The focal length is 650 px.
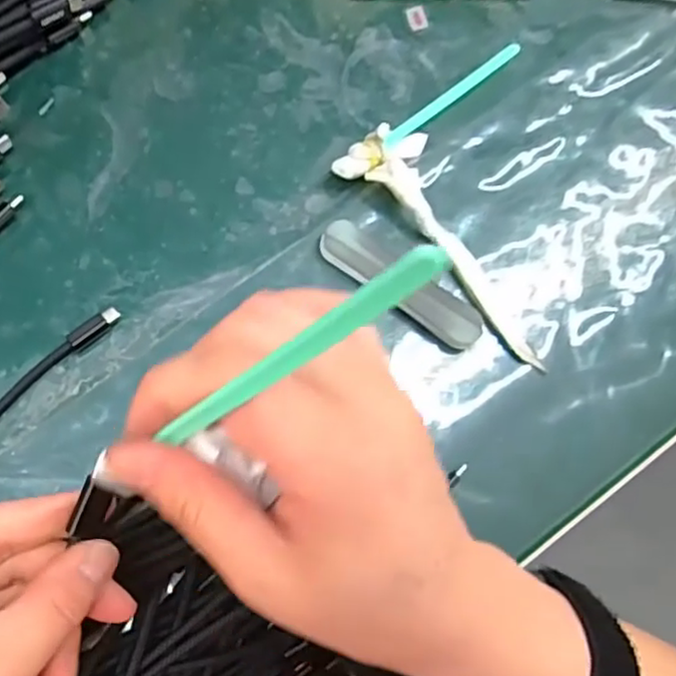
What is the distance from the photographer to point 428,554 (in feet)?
0.512

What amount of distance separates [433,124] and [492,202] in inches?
1.88

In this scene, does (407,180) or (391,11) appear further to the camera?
(391,11)

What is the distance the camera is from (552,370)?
34.2 centimetres

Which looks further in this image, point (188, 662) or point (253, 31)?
point (253, 31)

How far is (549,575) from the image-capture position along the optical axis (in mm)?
227

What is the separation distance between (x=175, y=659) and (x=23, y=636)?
0.088 meters

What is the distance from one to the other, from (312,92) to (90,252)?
13.7 cm

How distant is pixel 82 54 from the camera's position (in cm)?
34.0

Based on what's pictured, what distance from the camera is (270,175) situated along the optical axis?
338 millimetres

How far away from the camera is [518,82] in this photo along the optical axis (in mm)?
387

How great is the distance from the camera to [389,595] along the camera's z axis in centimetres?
15.3

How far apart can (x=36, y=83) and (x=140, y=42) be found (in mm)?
57

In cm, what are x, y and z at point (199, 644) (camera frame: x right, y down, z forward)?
(-5.3, 12.1, 23.1)

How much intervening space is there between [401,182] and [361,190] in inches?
0.77

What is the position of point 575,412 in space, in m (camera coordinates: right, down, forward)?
(0.107, 0.040, 0.335)

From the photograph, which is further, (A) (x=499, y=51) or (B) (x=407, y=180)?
(A) (x=499, y=51)

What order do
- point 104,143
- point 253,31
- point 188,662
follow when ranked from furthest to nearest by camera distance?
point 253,31, point 104,143, point 188,662

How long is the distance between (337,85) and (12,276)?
18.6 centimetres

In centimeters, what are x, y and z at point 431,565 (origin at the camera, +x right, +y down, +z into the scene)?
(2.2, 5.6, 15.7)

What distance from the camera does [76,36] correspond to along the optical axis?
0.342 metres

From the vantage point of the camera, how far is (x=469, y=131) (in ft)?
1.219

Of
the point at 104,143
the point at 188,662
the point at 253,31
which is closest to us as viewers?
the point at 188,662
